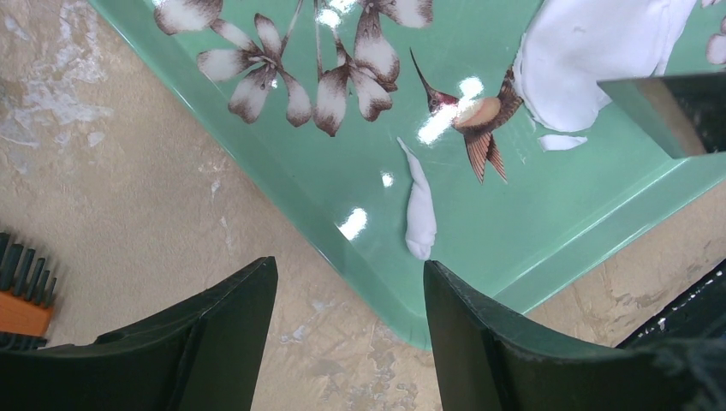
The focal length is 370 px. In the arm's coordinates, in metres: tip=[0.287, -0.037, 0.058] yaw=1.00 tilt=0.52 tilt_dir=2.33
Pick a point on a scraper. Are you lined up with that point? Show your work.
Scraper: pixel (674, 104)
Spot straight below the gripper: (340, 225)
Error right in the image ≈ 0.119 m
Error up in the image ≈ 0.065 m
Image right, in the arm's axes = (cos(yaw), sin(yaw)) = (cos(1.00), sin(1.00)) = (0.540, 0.841)
Image up, in the arm's axes = (-sin(yaw), cos(yaw)) = (-0.841, 0.540)
Move = error right · image right + error up · image up = 0.119 · (0.540, 0.841) + 0.065 · (-0.841, 0.540) = (0.010, 0.135) m
Goal = tip + move = (0.287, -0.037) + (0.010, 0.135) = (0.297, 0.098) m
Distance to move = √(0.010² + 0.135²) = 0.135 m
Lined up (within 0.02 m)? 0.135 ≥ 0.02, so no
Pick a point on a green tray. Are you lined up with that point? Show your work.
Green tray: pixel (530, 230)
Spot straight below the gripper: (340, 225)
Error right in the image ≈ 0.111 m
Error up in the image ≈ -0.011 m
Image right, in the arm's axes = (cos(yaw), sin(yaw)) = (cos(1.00), sin(1.00)) = (0.540, 0.841)
Image up, in the arm's axes = (-sin(yaw), cos(yaw)) = (-0.841, 0.540)
Move = error right · image right + error up · image up = 0.111 · (0.540, 0.841) + (-0.011) · (-0.841, 0.540) = (0.069, 0.087) m
Goal = tip + move = (0.287, -0.037) + (0.069, 0.087) = (0.356, 0.050) m
Distance to move = √(0.069² + 0.087²) = 0.111 m
Lined up (within 0.02 m)? 0.111 ≥ 0.02, so no
